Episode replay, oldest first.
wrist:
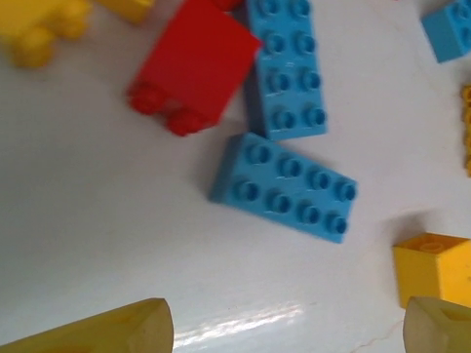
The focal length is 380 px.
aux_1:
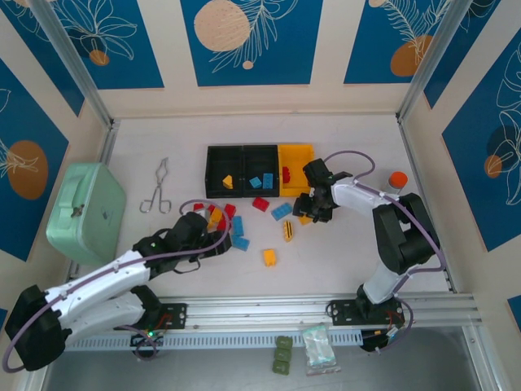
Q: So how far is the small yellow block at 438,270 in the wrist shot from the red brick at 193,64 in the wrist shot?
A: approximately 15.7 cm
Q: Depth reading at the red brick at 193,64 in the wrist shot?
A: approximately 13.3 cm
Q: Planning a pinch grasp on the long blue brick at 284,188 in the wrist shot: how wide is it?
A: approximately 3.0 cm
